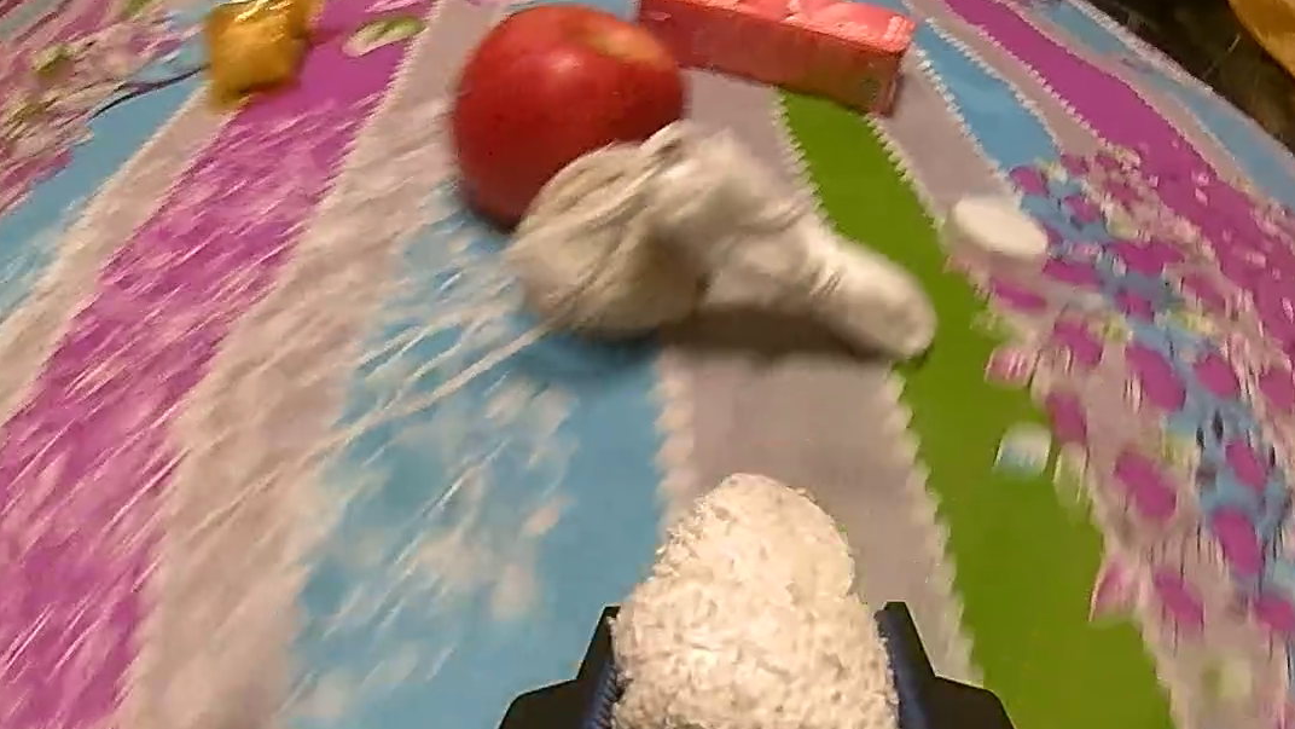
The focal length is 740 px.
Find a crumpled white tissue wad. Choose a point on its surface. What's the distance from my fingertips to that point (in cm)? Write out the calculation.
Where the fingertips would meet: at (756, 647), depth ≈ 13.1 cm
Crumpled white tissue wad: at (753, 659), depth ≈ 9.3 cm
Forward = object depth − fingertip depth = 9.3 − 13.1 = -3.8 cm
Right of the fingertips ≈ 0.0 cm
Down from the fingertips ≈ -0.8 cm
Straight-line distance = √(forward² + right² + down²) = √((-3.8)² + 0.0² + (-0.8)²) = 3.9 cm
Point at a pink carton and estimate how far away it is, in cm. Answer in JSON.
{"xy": [777, 36], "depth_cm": 30.8}
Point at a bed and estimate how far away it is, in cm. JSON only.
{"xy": [149, 405], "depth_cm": 14.7}
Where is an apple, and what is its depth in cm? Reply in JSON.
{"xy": [565, 109], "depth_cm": 19.2}
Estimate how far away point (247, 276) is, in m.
0.183
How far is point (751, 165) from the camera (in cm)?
16.1
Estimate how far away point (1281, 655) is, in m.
0.160
